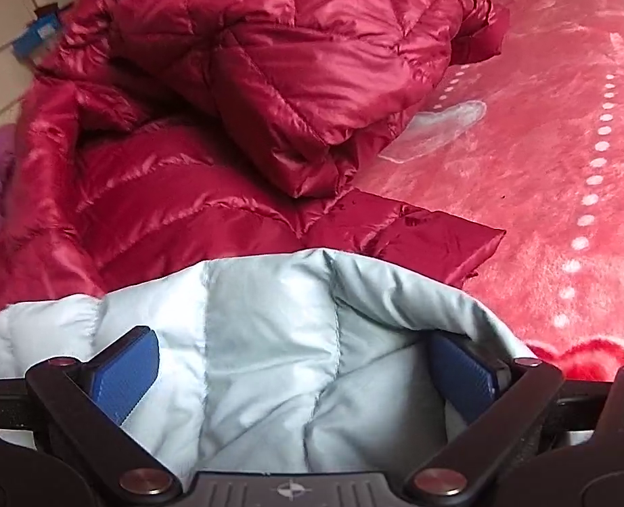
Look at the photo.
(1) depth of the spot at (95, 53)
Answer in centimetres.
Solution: 28.9 centimetres
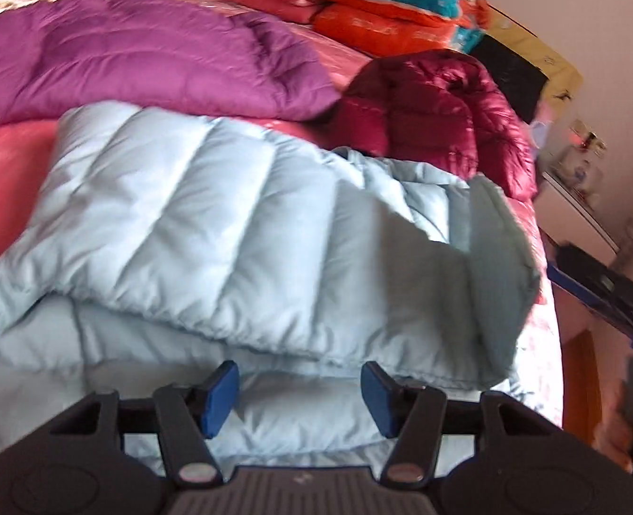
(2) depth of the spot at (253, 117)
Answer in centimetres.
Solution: 37.2 centimetres
